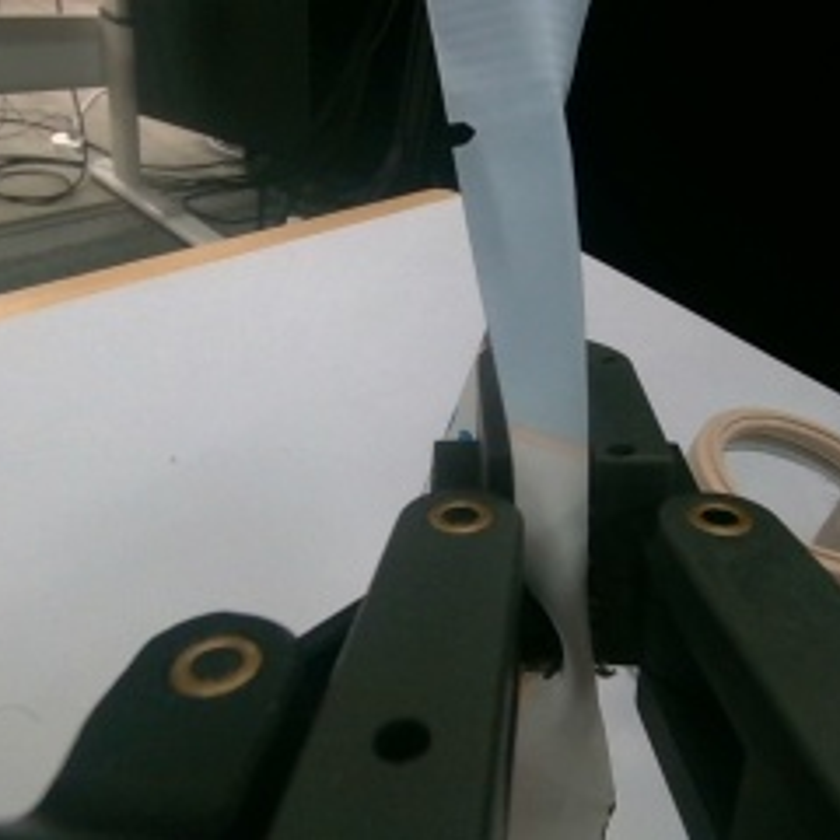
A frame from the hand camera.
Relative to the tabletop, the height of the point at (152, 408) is 0.0 cm.
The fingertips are 17.8 cm off the tabletop.
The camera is 23.9 cm above the tabletop.
